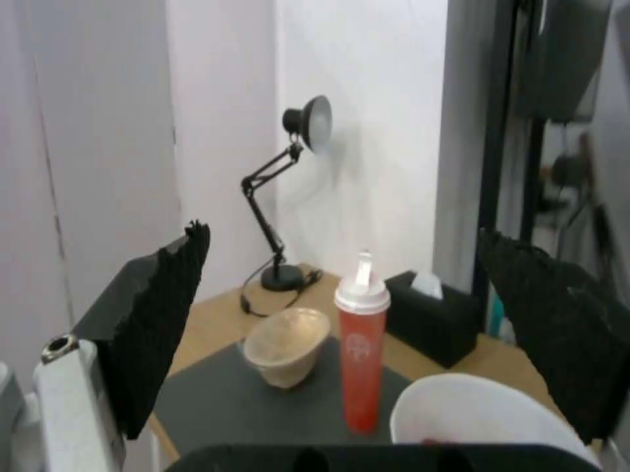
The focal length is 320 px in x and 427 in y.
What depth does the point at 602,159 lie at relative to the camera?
226.7 cm

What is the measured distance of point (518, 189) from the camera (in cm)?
119.9

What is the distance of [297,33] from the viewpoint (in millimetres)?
1177

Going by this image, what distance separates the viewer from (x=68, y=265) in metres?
1.052

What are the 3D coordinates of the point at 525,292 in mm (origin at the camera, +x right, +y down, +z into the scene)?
(63, 13, 94)

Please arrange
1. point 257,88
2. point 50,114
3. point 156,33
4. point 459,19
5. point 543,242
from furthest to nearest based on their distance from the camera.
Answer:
point 543,242, point 257,88, point 156,33, point 50,114, point 459,19

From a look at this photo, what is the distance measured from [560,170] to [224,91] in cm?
202.4

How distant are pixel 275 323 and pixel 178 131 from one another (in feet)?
2.639

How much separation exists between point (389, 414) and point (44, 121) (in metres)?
1.151

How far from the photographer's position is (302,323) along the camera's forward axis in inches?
28.89

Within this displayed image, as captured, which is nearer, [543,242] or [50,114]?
[50,114]

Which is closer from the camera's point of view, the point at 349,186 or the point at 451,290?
the point at 451,290

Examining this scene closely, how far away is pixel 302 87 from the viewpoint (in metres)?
1.192

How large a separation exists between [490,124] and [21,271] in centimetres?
140.4

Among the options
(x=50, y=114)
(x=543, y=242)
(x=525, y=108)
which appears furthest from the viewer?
(x=543, y=242)

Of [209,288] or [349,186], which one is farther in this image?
[209,288]

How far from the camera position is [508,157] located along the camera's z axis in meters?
1.068

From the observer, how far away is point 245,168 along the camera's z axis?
134.8cm

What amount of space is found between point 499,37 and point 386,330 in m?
0.614

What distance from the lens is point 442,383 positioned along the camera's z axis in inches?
19.47

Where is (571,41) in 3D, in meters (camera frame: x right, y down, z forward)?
(0.643, -0.368, 0.793)

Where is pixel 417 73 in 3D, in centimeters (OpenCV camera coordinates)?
(27.6, -33.3, 86.5)

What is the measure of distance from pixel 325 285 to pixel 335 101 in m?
0.470
